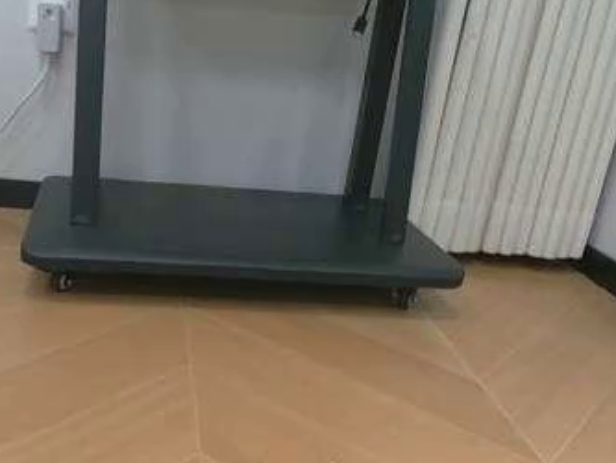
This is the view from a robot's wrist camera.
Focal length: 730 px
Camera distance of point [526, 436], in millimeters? Approximately 906 mm.
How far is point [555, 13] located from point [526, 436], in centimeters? ~81.3 cm
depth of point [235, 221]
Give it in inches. Around 50.5 in.
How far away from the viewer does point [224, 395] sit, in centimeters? It's 87.5 cm away.
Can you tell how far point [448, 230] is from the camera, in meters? Approximately 1.475 m.
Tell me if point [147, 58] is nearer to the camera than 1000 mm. no
